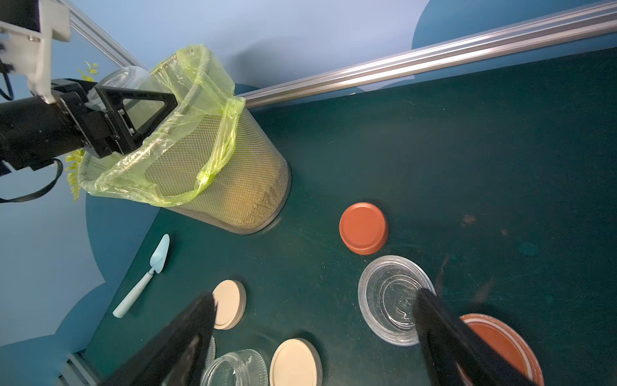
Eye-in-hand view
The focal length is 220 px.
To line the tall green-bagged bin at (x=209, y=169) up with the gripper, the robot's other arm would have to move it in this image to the right.
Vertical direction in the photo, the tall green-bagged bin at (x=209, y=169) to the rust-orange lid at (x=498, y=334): down.
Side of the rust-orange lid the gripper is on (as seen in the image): left
